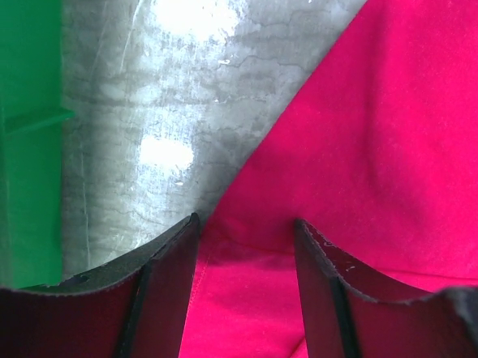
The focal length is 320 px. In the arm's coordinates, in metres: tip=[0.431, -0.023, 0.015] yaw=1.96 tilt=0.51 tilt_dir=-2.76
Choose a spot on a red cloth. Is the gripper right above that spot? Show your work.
Red cloth: at (392, 151)
Going straight down, the gripper lands at: (246, 222)
Gap right in the image: about 0.062 m
Gap up in the image: about 0.036 m
Image right, in the arm's axes = (cos(yaw), sin(yaw)) = (cos(1.96), sin(1.96)) = (-0.379, 0.925)
Image up, in the arm's axes = (-sin(yaw), cos(yaw)) = (-0.925, -0.379)
Move = gap right * image right + gap up * image up = 0.062 * (-0.379, 0.925) + 0.036 * (-0.925, -0.379) = (-0.057, 0.044) m
Goal = tip + move = (0.431, -0.023) + (-0.057, 0.044) = (0.374, 0.021) m
Distance to move = sqrt((-0.057)^2 + 0.044^2) = 0.072 m
Lined up (within 0.02 m)? 0.072 >= 0.02, so no
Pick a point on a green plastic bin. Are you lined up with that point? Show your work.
Green plastic bin: at (31, 113)
Going straight down, the gripper lands at: (246, 222)
Gap right in the image: about -0.072 m
Gap up in the image: about 0.054 m
Image right, in the arm's axes = (cos(yaw), sin(yaw)) = (cos(1.96), sin(1.96)) = (-0.379, 0.925)
Image up, in the arm's axes = (-sin(yaw), cos(yaw)) = (-0.925, -0.379)
Move = gap right * image right + gap up * image up = -0.072 * (-0.379, 0.925) + 0.054 * (-0.925, -0.379) = (-0.023, -0.087) m
Goal = tip + move = (0.431, -0.023) + (-0.023, -0.087) = (0.408, -0.110) m
Distance to move = sqrt((-0.023)^2 + (-0.087)^2) = 0.090 m
Lined up (within 0.02 m)? 0.090 >= 0.02, so no
